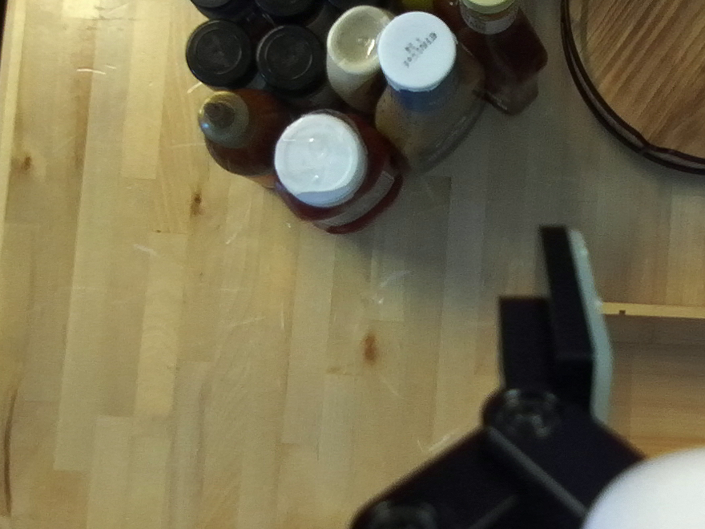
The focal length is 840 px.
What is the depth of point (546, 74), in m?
0.649
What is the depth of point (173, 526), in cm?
63.0
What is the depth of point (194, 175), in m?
0.646
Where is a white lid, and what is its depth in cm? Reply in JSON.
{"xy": [319, 155], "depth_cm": 49.4}
